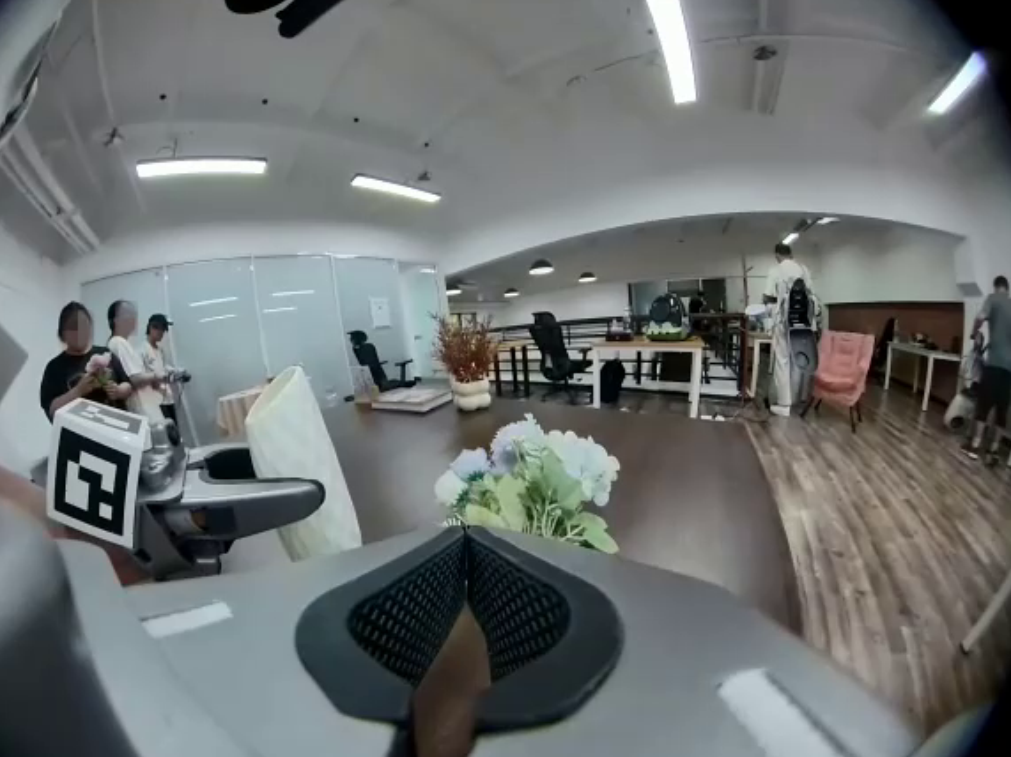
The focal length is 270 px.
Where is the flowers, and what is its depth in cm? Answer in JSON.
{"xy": [537, 474], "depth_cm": 21.6}
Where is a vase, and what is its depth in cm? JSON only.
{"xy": [307, 462], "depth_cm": 17.7}
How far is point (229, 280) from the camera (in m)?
2.363
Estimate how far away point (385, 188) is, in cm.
247.4
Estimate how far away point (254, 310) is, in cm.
261.2
